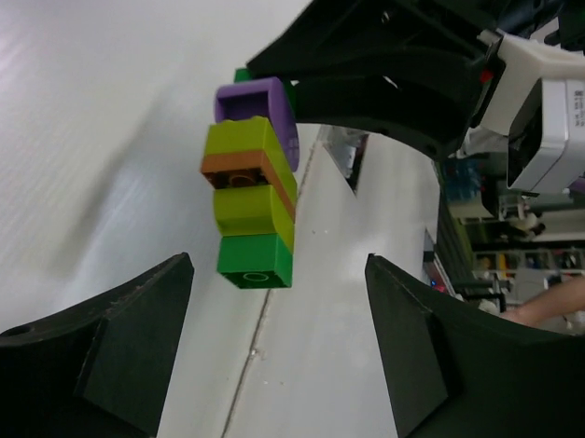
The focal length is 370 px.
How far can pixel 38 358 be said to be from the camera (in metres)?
0.062

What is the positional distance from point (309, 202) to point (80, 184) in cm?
27.7

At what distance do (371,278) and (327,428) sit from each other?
391mm

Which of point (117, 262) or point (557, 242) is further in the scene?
point (557, 242)

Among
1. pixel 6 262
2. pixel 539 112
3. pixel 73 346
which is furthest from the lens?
pixel 6 262

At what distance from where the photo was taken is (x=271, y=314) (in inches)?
14.91

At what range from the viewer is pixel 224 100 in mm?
192

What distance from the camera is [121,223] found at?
0.833ft

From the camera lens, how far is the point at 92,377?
0.078 meters

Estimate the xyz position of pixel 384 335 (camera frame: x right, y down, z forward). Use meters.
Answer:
(0.031, 0.039, 0.123)

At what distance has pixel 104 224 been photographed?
0.243m

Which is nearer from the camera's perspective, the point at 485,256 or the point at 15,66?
the point at 15,66

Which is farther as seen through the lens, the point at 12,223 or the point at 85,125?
the point at 85,125

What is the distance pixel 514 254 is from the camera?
5.296 meters

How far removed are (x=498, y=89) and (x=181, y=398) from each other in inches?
11.70

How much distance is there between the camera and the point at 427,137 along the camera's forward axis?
8.49 inches

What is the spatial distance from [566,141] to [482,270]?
613.7cm

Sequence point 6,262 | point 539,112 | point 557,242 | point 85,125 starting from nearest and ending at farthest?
1. point 539,112
2. point 6,262
3. point 85,125
4. point 557,242

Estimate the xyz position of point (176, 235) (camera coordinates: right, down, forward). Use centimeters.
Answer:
(-9.2, 1.3, 29.2)

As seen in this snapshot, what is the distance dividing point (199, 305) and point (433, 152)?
0.708 feet

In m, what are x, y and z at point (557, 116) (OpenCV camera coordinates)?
(0.114, -0.044, 0.155)

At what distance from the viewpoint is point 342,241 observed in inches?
20.83

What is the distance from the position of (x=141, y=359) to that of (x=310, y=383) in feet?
1.195
